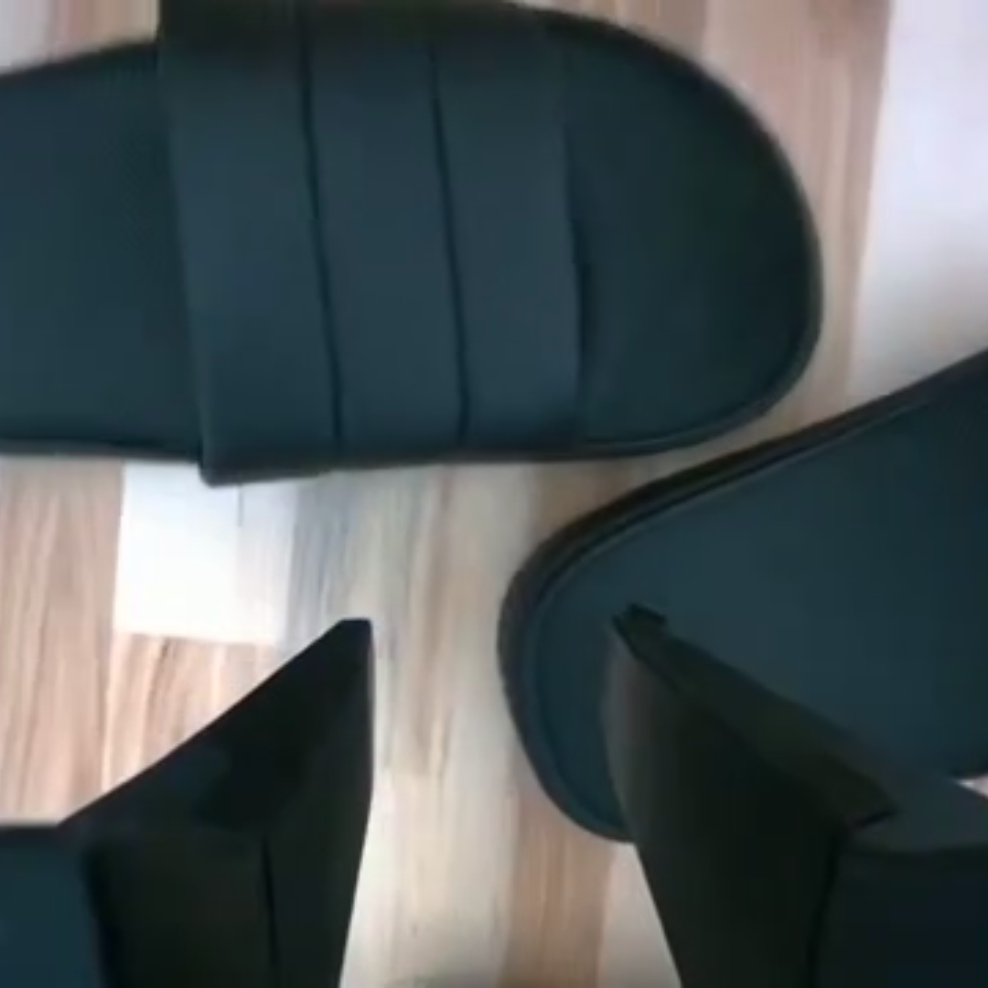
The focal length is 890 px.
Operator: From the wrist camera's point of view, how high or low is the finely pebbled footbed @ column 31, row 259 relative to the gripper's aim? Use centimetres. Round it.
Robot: up by 4
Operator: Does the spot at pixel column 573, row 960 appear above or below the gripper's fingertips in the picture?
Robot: below
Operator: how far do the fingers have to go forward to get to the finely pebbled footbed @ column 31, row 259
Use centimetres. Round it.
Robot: 10
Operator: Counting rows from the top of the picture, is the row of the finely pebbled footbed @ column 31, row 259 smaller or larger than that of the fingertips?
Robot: smaller
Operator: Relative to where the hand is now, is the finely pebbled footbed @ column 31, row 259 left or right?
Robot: left
